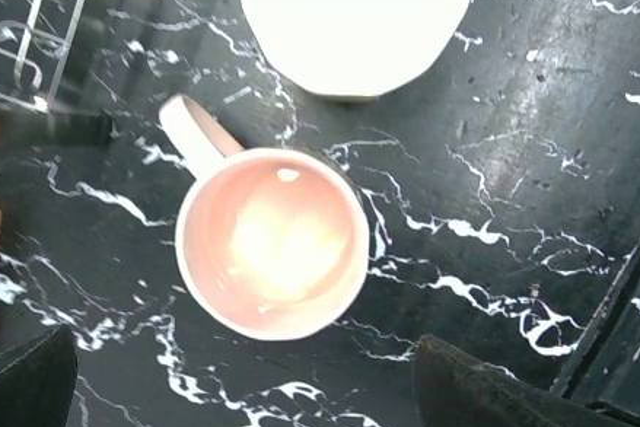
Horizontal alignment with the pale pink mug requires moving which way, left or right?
right
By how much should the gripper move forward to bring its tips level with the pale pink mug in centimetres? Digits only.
16.2
